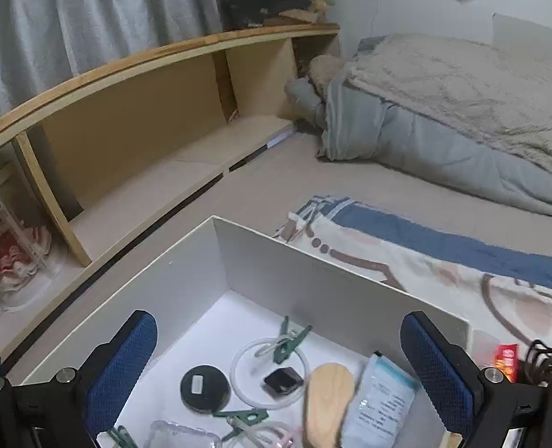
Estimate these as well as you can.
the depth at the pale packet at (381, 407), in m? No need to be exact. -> Estimated at 0.21 metres.
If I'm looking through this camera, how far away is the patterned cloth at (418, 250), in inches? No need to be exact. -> Roughly 14 inches.
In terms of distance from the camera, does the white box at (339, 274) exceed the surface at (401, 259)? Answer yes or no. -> No
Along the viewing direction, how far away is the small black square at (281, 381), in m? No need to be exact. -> Looks like 0.24 metres.
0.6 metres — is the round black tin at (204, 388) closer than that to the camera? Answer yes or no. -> Yes
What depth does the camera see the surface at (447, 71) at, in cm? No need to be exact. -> Its depth is about 50 centimetres.
